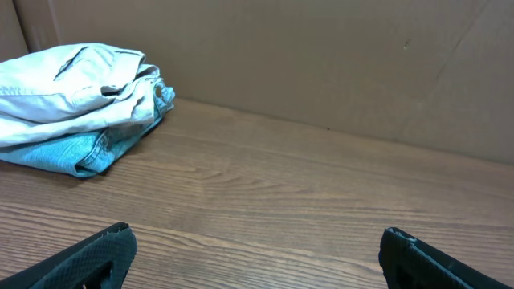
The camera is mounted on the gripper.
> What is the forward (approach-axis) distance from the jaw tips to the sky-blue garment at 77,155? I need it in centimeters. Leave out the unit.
19.6
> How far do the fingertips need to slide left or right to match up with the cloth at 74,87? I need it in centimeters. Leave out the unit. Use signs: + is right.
-26.0
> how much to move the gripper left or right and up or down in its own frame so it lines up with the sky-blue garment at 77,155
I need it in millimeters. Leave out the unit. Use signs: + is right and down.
-212, 72
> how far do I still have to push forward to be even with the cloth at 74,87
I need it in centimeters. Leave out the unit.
29.3
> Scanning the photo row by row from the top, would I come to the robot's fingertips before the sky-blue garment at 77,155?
no
